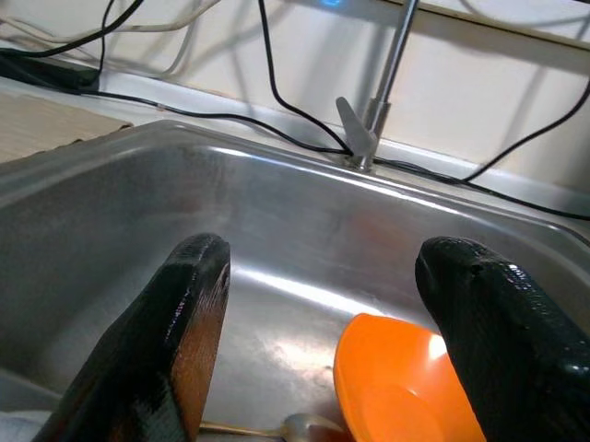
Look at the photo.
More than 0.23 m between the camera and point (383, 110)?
Yep.

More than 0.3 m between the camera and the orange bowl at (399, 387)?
Yep.

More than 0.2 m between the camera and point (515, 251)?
Yep.

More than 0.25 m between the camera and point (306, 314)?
Yep.

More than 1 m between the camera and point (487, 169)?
Nope.

